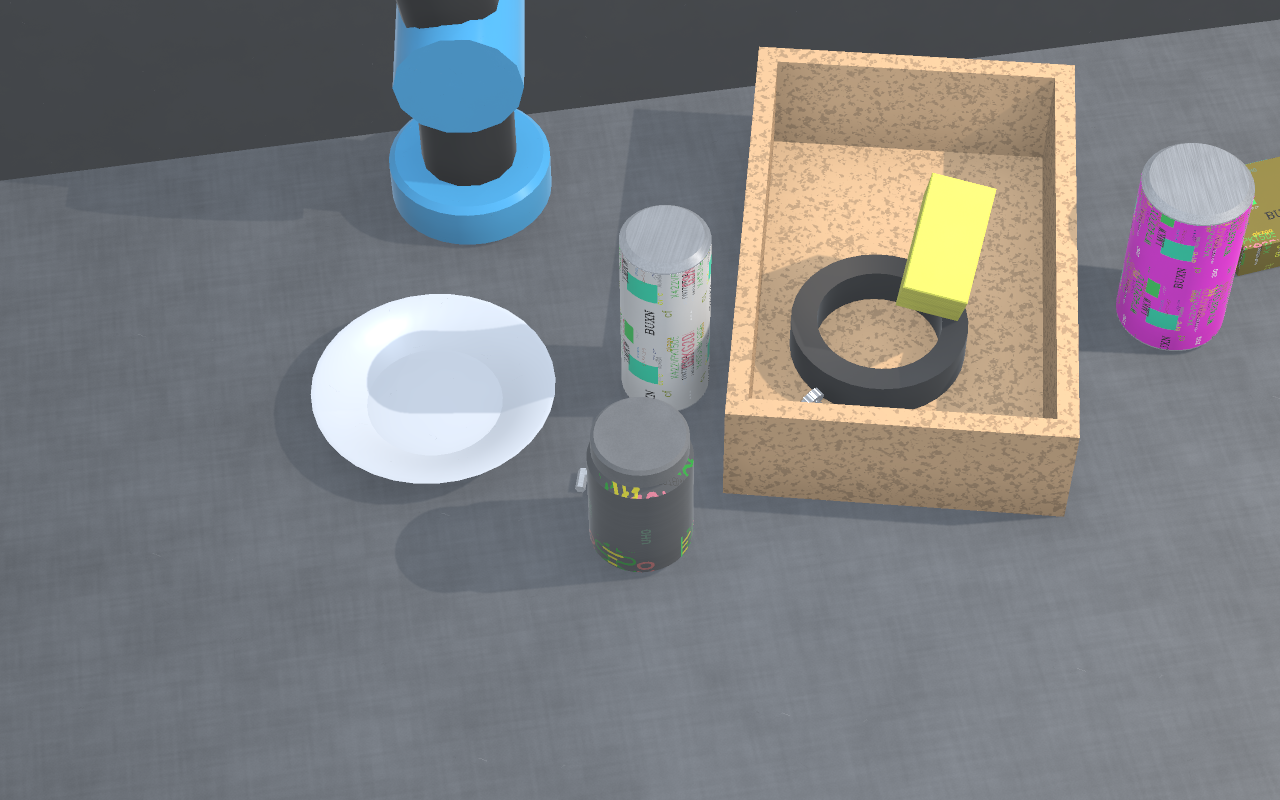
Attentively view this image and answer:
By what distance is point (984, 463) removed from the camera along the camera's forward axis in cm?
151.4

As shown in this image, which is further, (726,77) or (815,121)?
(726,77)

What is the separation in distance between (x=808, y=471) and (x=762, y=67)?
0.289 metres

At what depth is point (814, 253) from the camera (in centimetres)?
167.3

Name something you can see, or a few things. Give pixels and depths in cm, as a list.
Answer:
- jar (640, 484): 145.6 cm

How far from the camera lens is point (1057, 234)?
1.584 m

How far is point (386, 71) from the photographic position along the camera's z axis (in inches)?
85.03

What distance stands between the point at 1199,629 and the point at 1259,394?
0.180 metres

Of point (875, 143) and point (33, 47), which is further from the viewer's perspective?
point (33, 47)

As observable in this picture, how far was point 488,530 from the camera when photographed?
154.4 cm

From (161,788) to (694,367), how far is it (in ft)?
1.295

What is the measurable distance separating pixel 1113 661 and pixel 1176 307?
0.234 metres

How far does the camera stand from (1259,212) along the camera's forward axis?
5.448 ft

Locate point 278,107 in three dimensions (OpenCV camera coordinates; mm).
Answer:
(-296, -240, 2171)

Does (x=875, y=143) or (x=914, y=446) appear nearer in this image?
(x=914, y=446)

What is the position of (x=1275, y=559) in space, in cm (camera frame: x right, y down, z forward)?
(36.6, 9.2, 152.6)

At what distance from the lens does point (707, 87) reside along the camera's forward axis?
223.6cm

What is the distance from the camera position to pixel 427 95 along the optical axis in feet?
5.209
